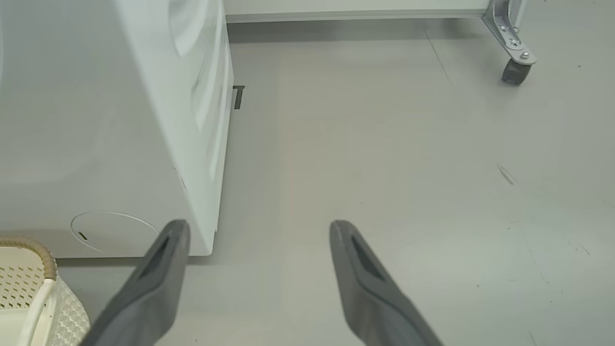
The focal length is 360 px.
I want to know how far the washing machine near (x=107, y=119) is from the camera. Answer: 26.6 cm
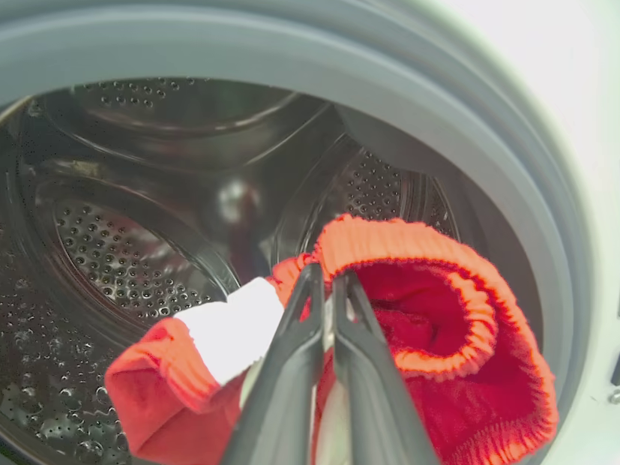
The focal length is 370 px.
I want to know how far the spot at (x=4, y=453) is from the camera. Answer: 21.9 cm
